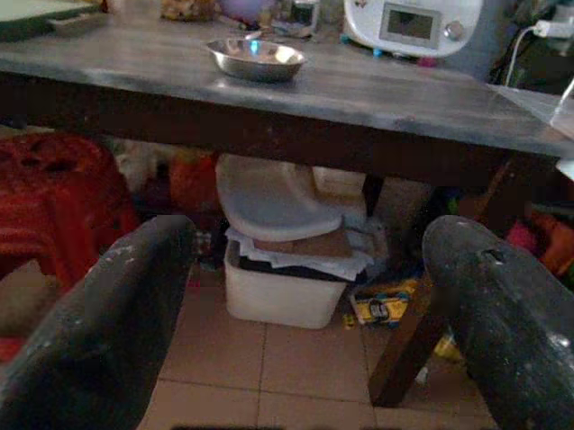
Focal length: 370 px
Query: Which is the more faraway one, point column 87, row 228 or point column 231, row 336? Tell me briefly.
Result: Point column 231, row 336.
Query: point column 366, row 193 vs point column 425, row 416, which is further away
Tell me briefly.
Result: point column 366, row 193
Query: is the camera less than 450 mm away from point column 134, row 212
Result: no
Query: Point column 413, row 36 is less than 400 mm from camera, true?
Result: no
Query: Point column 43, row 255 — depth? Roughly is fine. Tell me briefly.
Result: 670 mm or so.
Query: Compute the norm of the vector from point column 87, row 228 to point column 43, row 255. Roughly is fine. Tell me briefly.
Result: About 91 mm apart.
